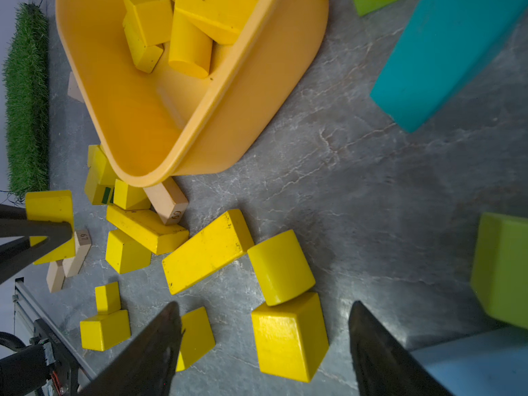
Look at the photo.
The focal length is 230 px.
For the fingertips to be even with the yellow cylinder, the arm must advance 2.9 centimetres.
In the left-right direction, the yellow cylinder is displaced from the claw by 0.9 centimetres to the right.
